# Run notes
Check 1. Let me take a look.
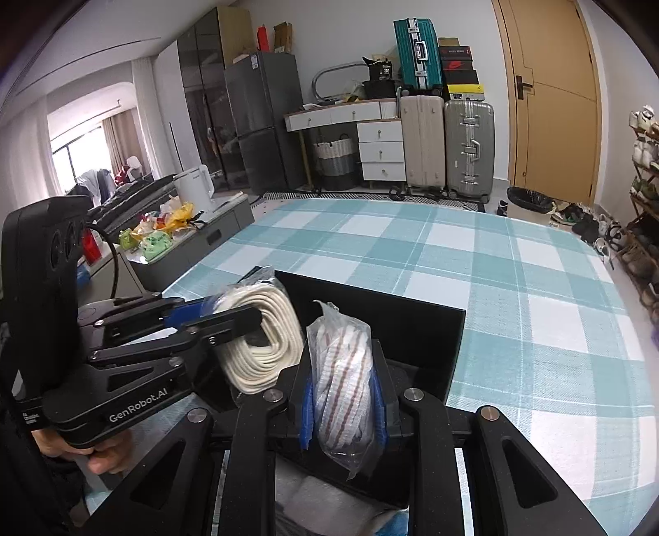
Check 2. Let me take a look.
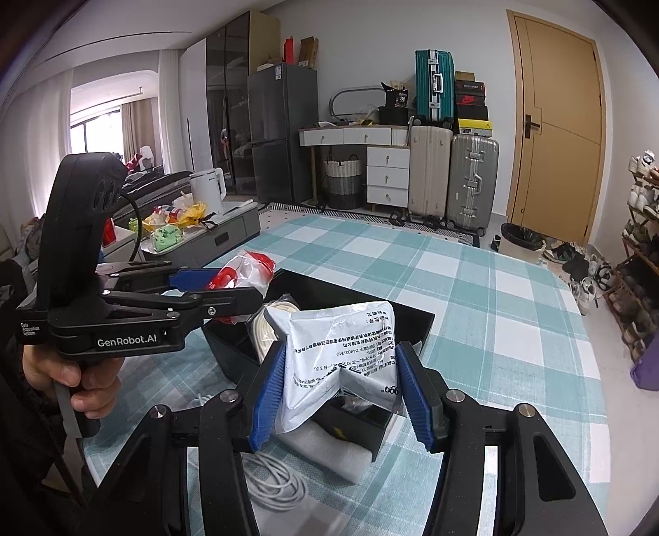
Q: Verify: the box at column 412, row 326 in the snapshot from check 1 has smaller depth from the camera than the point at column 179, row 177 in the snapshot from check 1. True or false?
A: True.
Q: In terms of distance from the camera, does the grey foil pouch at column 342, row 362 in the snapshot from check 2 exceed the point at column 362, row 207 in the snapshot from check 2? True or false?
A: False.
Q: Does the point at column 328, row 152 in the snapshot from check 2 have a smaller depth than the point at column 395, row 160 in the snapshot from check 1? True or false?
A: False.
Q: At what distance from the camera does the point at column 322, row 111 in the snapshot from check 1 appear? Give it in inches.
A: Approximately 63.2 inches.
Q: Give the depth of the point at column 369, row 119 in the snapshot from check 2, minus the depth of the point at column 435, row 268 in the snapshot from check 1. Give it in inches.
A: 52.6 inches.
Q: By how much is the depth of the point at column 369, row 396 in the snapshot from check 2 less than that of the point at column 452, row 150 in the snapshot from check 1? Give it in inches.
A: 51.6 inches.
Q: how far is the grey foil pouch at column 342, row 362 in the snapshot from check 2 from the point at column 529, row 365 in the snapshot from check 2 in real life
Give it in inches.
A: Approximately 10.2 inches.
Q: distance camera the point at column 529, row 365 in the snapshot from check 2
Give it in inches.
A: Approximately 9.1 inches.
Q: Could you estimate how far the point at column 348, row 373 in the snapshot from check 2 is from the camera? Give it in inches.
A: Approximately 4.3 inches.
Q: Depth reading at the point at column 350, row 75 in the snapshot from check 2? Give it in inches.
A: Approximately 69.1 inches.
